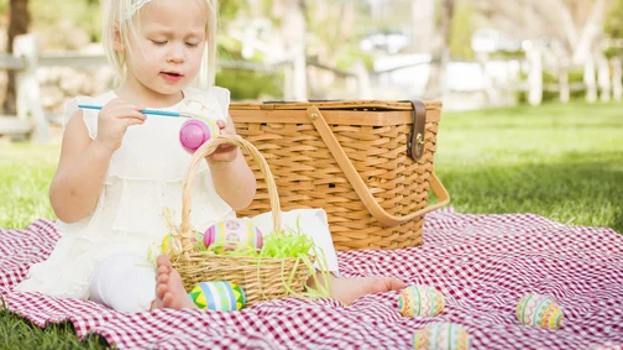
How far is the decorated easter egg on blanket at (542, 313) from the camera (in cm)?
197.6
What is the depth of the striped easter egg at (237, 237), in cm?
213.1
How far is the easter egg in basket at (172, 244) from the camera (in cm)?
217.4
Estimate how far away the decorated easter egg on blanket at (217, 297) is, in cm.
203.1
